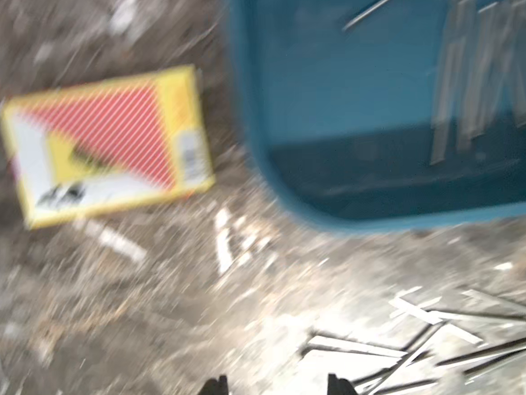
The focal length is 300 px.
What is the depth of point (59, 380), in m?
0.206
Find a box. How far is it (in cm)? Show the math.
Location: (105, 145)
Edge pixels: (11, 165), (203, 128)
Size in pixels = √((203 − 11)² + (165 − 128)²) = 196 px
Real size ≈ 11.1 cm
Depth = focal length × real size ÷ size in pixels = 300 × 11.1 ÷ 196 = 17.0 cm
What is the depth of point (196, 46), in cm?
19.0
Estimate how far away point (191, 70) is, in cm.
17.2
